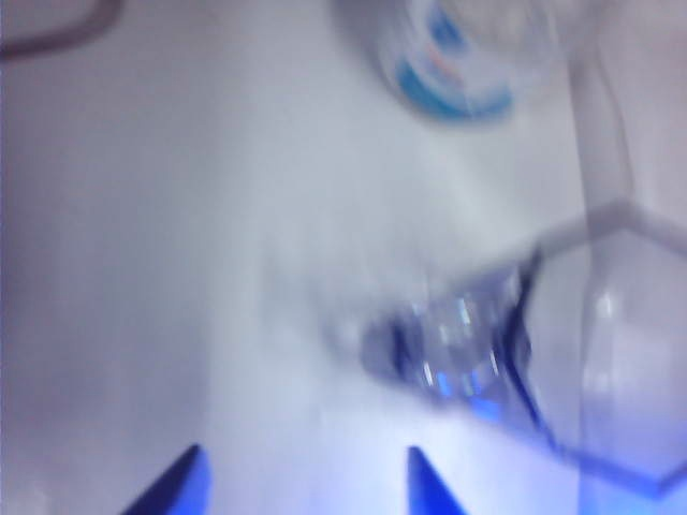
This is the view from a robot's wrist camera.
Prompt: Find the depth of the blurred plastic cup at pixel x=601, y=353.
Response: Approx. 251 mm.

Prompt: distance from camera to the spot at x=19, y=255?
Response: Approx. 202 mm.

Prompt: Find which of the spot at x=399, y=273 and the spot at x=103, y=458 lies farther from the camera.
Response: The spot at x=399, y=273.

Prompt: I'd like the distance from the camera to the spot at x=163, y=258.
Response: Approx. 214 mm.

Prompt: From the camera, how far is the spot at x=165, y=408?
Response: Approx. 203 mm.

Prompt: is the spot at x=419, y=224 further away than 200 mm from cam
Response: Yes.

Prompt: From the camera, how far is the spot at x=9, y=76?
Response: Approx. 216 mm.

